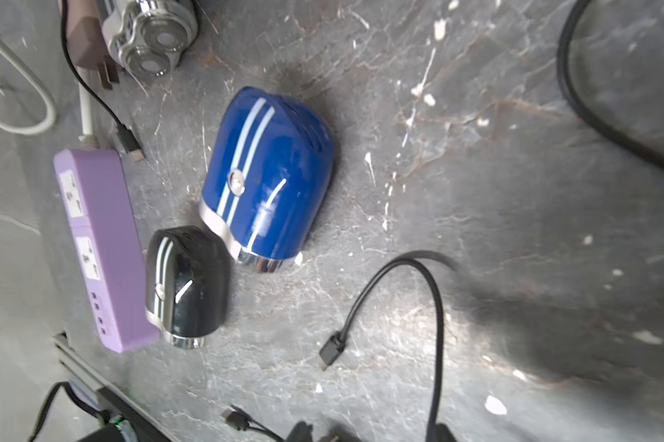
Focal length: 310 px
Fingertips to the black plug seen at (x=332, y=347), what's the distance?
72 millimeters
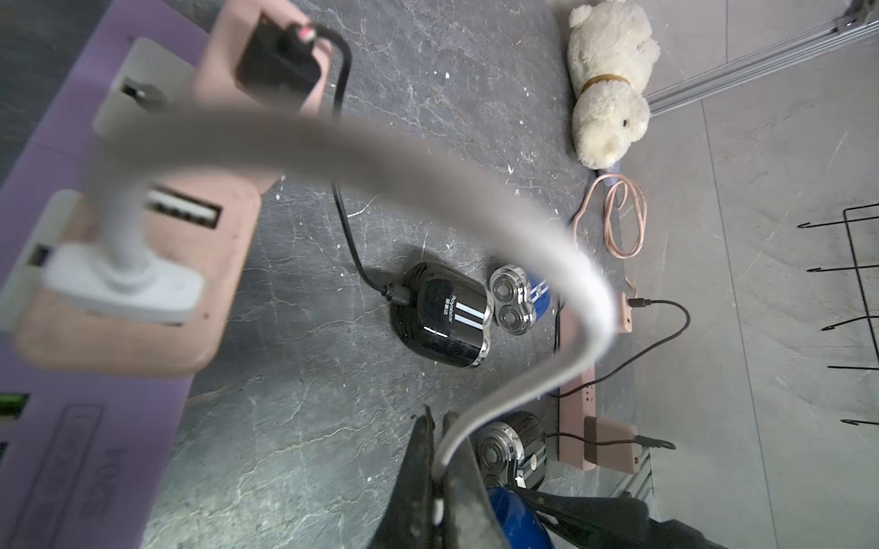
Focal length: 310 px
Fingertips to the purple power strip seen at (x=89, y=437), what's the distance?
89 millimeters
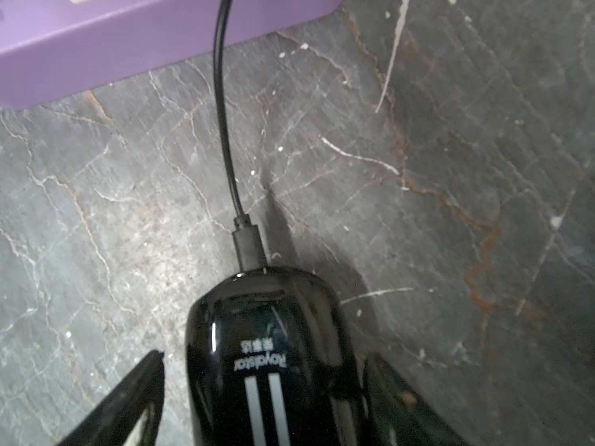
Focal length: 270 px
Fingertips to the purple power strip seen at (x=1, y=34), what's the distance?
140 millimeters
